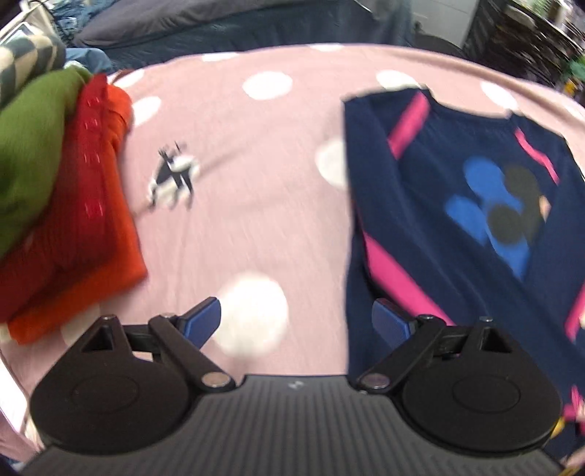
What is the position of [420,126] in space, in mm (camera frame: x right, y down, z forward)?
(159, -143, 301)

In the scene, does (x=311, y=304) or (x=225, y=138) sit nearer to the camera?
(x=311, y=304)

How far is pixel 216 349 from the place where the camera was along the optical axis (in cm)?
21.4

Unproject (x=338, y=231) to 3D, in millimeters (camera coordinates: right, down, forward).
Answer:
(40, -7, 256)

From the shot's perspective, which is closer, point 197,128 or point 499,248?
point 499,248

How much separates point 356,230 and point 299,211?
0.059 metres

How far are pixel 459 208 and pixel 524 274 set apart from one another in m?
0.110

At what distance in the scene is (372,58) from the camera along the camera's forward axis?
39.0cm

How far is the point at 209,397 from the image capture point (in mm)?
55

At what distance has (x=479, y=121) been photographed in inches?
12.20

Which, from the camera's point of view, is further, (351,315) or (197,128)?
(197,128)

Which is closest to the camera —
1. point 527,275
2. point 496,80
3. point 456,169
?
point 527,275

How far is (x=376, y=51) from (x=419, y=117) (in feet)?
0.723

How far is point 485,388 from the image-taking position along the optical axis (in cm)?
4.9

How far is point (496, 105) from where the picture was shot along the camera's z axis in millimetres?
338

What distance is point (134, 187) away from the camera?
0.289 m

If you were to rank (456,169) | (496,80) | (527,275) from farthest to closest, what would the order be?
1. (496,80)
2. (456,169)
3. (527,275)

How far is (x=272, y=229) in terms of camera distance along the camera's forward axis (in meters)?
0.260

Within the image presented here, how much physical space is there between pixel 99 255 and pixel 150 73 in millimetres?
408

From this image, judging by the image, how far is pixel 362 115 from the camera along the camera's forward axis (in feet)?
1.030

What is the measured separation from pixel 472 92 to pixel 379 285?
1.310 feet

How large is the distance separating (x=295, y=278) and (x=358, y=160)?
0.477ft

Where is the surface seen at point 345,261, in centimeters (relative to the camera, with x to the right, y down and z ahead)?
(4.5, 2.1, 24.4)
